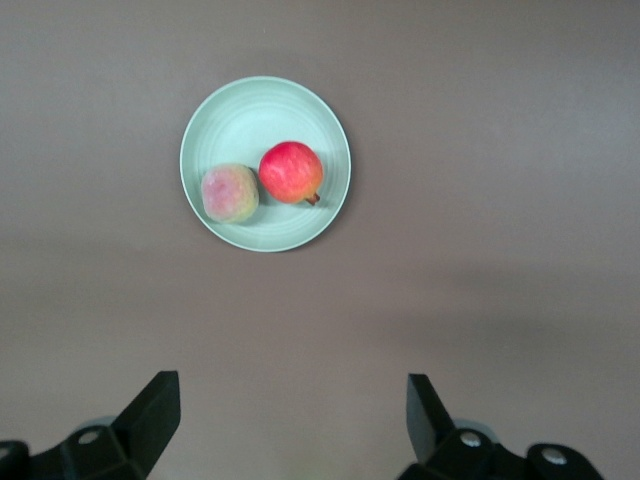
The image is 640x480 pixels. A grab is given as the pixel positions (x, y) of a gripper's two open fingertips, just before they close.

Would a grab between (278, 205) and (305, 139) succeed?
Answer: Yes

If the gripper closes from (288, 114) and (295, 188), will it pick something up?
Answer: No

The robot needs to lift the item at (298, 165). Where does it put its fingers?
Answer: [[288, 135], [294, 208]]

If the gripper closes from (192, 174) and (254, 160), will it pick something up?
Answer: No

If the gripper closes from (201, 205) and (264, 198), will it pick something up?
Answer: Yes

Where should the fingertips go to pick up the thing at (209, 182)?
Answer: [[222, 158], [240, 226]]

